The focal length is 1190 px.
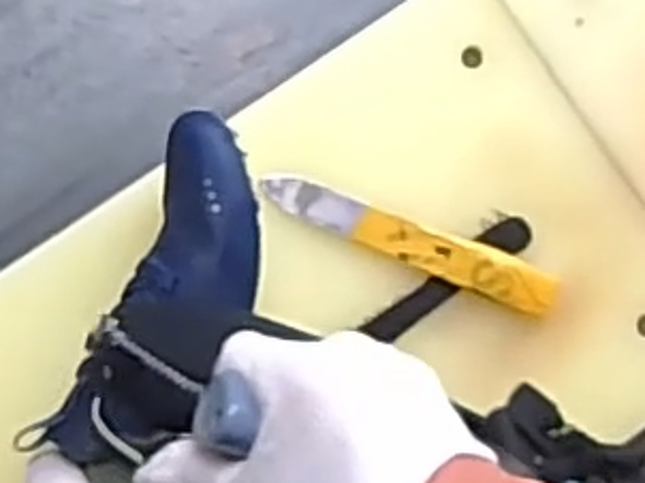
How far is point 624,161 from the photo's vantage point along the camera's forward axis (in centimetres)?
66.9

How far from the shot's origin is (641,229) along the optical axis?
0.668 metres

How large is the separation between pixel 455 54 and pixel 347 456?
286 millimetres

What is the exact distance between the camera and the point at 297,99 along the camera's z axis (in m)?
0.647

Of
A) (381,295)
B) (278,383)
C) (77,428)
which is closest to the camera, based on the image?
(278,383)

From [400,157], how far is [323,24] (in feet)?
0.357

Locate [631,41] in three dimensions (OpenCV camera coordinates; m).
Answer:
(0.176, -0.114, 0.669)

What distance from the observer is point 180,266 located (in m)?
0.559

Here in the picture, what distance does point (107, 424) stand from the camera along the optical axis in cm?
54.3

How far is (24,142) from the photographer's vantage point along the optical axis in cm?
68.0

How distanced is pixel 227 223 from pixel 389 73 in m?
0.149

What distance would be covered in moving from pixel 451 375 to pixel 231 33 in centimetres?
23.7

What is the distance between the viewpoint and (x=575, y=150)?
26.25 inches

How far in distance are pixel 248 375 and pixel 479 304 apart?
0.209 m

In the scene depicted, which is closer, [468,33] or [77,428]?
[77,428]

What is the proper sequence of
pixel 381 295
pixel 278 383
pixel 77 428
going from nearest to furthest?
pixel 278 383, pixel 77 428, pixel 381 295

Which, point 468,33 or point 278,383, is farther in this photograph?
point 468,33

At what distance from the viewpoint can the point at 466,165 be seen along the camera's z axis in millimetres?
658

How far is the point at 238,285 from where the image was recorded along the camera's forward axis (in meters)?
0.566

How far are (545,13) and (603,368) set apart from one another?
0.200 meters

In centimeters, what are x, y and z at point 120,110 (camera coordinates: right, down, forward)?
(-11.8, -7.7, 68.9)

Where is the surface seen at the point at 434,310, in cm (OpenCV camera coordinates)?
(6.1, 3.7, 64.6)
